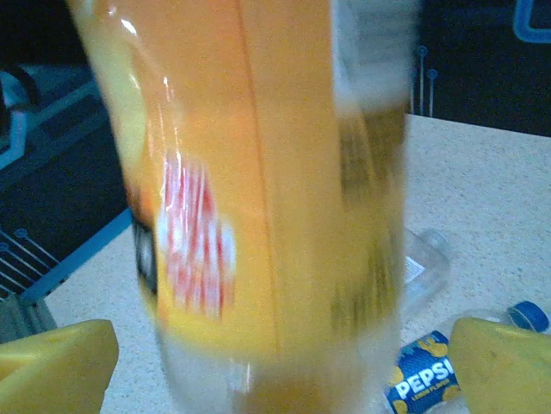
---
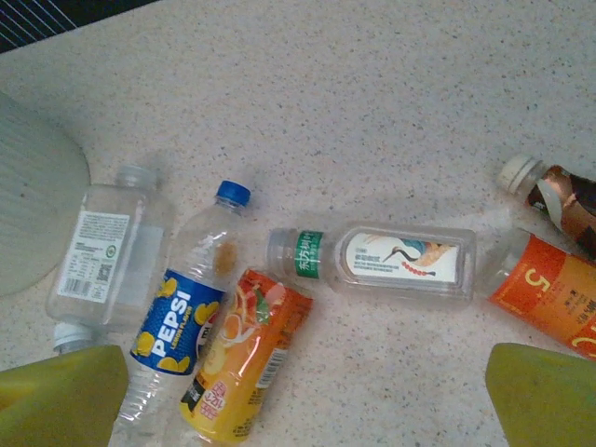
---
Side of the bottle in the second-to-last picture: right.
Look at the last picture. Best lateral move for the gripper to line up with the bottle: right.
